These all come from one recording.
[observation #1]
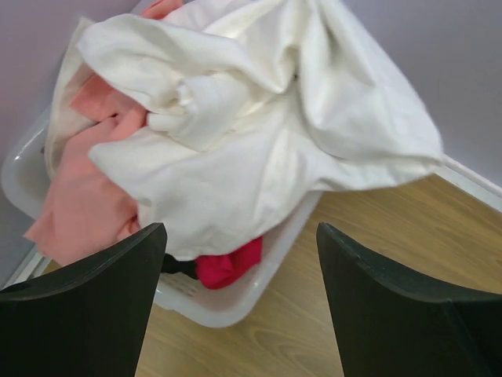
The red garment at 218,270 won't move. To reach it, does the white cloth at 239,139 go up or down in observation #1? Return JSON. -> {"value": "down"}
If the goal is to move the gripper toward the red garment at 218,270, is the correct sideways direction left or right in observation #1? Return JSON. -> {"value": "left"}
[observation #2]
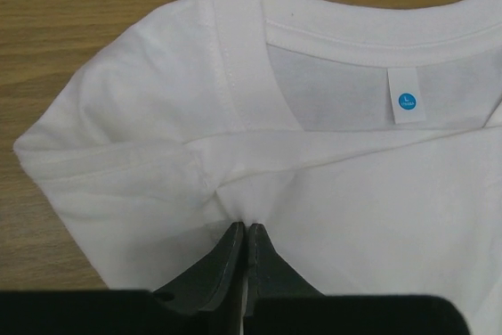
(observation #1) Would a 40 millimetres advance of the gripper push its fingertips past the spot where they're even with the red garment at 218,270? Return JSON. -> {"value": false}
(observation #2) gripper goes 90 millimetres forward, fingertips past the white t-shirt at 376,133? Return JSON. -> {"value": true}
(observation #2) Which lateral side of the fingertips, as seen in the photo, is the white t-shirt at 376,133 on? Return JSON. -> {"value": "right"}
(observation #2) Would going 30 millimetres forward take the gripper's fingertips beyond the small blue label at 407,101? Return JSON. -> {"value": false}
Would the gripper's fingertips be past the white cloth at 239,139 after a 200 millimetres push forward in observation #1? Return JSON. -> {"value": true}
